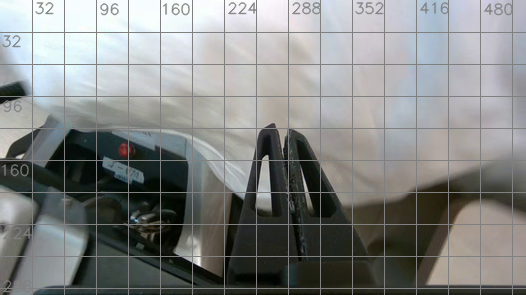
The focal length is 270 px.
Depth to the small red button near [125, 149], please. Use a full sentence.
From the viewpoint of this photo, the small red button near [125, 149] is 54.5 centimeters away.

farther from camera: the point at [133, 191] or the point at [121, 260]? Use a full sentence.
Of the point at [133, 191] and the point at [121, 260], the more distant from the viewpoint is the point at [133, 191].

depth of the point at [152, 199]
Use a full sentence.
The scene depth at the point at [152, 199] is 54.2 centimeters.

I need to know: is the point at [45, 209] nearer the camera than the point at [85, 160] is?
yep

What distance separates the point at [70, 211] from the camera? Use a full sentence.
The point at [70, 211] sits 25.8 centimeters from the camera.

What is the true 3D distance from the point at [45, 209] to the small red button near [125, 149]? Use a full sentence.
Going straight from the point at [45, 209] to the small red button near [125, 149] covers 30.6 centimeters.

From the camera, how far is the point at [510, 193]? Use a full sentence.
From the lens, the point at [510, 193] is about 22.1 centimeters away.

